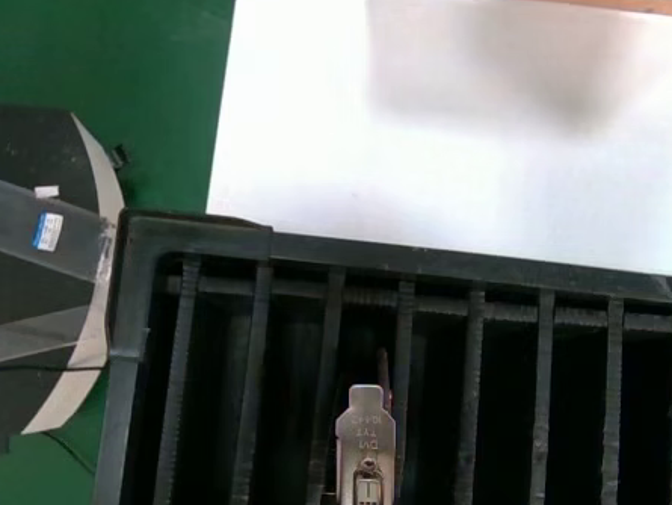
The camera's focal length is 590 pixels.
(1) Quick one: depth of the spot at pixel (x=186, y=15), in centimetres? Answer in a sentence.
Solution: It's 124.1 cm away.
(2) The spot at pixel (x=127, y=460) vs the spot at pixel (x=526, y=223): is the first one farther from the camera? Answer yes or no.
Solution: no
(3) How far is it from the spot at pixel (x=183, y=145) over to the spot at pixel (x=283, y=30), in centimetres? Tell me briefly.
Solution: Approximately 74.0 cm.
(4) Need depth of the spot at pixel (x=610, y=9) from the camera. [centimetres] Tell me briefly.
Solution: 50.7 cm or so.
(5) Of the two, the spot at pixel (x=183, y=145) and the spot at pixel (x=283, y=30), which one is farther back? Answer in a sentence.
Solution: I'd go with the spot at pixel (x=183, y=145).
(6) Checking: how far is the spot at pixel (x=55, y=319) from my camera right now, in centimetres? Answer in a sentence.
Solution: It's roughly 87.1 cm from the lens.
